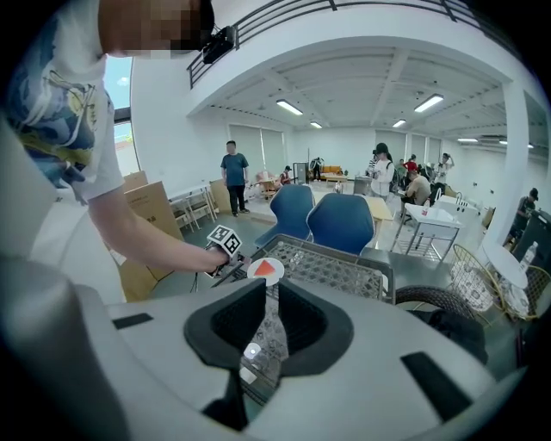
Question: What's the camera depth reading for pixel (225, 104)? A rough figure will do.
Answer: 2.7 m.

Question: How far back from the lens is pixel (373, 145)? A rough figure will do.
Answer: 4.5 m.

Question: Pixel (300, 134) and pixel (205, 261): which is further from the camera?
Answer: Pixel (300, 134).

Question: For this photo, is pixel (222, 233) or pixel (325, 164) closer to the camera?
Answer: Pixel (222, 233).

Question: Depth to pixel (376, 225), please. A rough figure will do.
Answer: 1.3 m.

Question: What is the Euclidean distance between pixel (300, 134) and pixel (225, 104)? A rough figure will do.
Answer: 4.4 m.

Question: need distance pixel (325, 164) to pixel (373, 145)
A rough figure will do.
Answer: 2.4 m.

